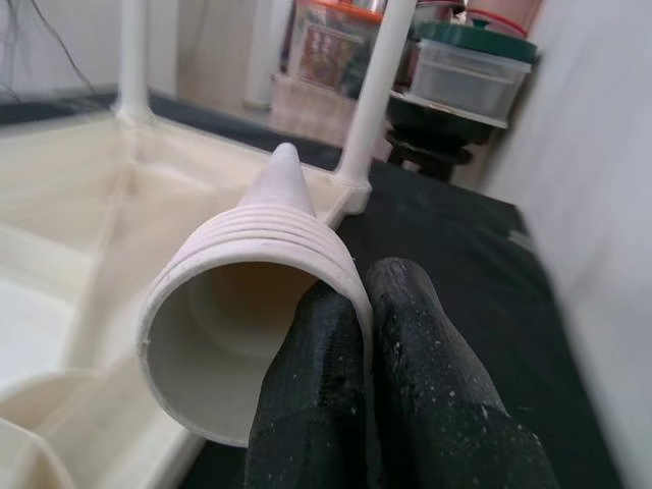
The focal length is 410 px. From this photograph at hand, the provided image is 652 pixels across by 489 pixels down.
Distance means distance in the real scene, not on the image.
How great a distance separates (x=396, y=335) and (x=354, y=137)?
51.0 centimetres

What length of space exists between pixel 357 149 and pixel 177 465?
44.6 centimetres

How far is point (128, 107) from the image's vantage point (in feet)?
2.035

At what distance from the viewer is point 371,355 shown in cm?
7.3

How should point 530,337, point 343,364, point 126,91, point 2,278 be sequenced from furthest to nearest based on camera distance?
1. point 126,91
2. point 530,337
3. point 2,278
4. point 343,364

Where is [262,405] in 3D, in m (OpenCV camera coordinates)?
(-0.009, 0.024, 0.061)

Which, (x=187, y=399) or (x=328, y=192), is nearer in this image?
(x=187, y=399)

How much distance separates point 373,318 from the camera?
7.7 centimetres

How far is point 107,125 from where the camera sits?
1.941ft

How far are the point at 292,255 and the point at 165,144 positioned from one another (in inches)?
22.31

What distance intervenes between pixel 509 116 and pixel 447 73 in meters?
0.205

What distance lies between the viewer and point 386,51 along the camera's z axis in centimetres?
48.2

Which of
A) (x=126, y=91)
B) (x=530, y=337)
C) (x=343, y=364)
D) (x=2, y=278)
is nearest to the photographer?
(x=343, y=364)

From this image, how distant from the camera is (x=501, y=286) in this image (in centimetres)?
50.8

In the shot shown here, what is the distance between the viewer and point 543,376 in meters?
0.363

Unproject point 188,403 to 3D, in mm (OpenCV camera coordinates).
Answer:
(-27, 32, 80)

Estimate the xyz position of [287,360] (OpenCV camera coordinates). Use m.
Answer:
(-0.006, 0.018, 0.063)

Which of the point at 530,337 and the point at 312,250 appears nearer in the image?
the point at 312,250

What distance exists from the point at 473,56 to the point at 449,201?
516mm

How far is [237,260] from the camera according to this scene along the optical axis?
7.1 centimetres

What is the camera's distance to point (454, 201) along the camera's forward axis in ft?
2.617

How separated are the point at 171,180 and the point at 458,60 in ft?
3.047

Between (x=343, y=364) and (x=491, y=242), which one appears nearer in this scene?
(x=343, y=364)
